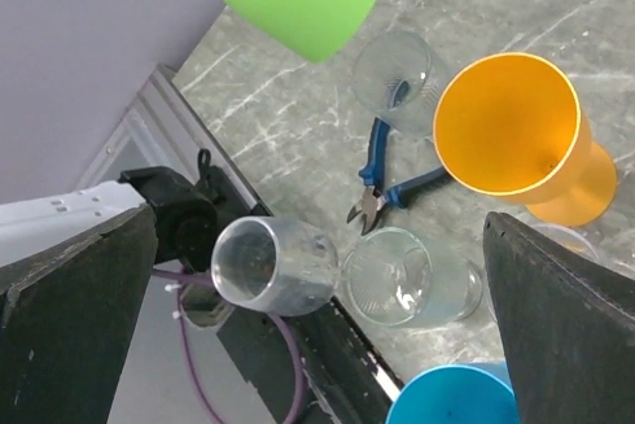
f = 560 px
Q: Horizontal centring check: should the blue cup located at (x=451, y=423) move left or right, with the camera held still?
A: Left.
Q: The orange cup located at (x=516, y=148) stays where it is. Does the blue cup located at (x=451, y=423) need to move up or down in the image to get there?
A: Up.
Q: If the gripper moves 300mm straight forward, do its fingertips overshoot the position level with the orange cup located at (x=516, y=148)? Yes or no?
A: Yes.
